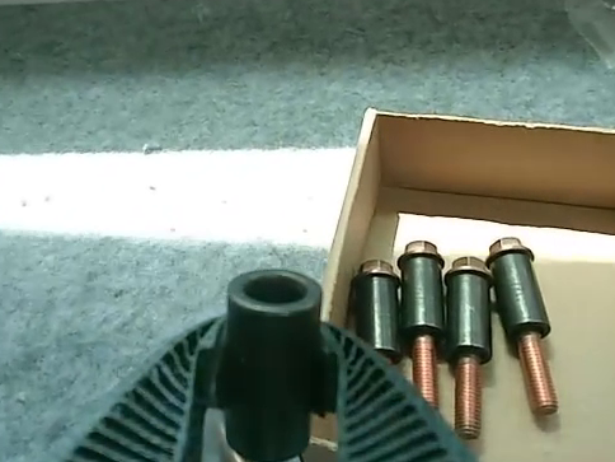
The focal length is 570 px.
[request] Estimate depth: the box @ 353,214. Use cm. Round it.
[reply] Its depth is about 24 centimetres.
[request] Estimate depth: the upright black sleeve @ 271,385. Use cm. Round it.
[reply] Its depth is about 11 centimetres.
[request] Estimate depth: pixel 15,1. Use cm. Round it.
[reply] Its depth is about 46 centimetres.
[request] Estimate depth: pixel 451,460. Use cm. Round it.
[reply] Its depth is about 9 centimetres.
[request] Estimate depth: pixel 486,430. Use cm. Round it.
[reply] Its depth is about 22 centimetres.
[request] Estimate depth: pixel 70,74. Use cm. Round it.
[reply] Its depth is about 39 centimetres.
